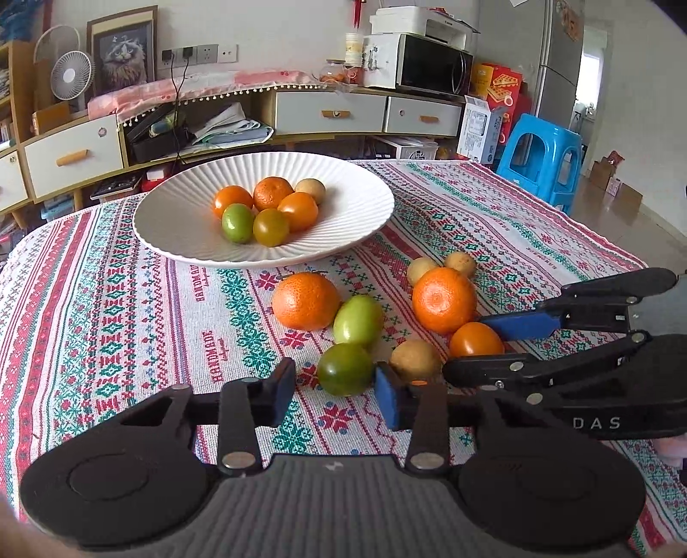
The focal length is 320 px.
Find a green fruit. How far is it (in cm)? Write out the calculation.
Location: (344, 367)
Edges: (345, 343), (345, 396)
Apparent size = 396 − 343 = 53 px
Actual size ≈ 2.5 cm
Distance from the camera = focal length × actual size ÷ apparent size = 320 × 2.5 ÷ 53 = 15.1 cm
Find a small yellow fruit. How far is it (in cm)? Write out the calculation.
Location: (418, 264)
Edges: (407, 278), (430, 259)
Apparent size = √((430 − 407)² + (278 − 259)²) = 30 px
Actual size ≈ 2.2 cm
Distance from the camera = focal length × actual size ÷ apparent size = 320 × 2.2 ÷ 30 = 23.5 cm
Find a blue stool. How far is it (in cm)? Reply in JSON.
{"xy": [552, 142], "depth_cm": 103.2}
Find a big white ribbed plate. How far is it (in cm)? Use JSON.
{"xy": [175, 221], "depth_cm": 23.0}
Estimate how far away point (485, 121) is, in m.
1.194
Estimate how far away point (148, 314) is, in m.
0.189
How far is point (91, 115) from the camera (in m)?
0.662
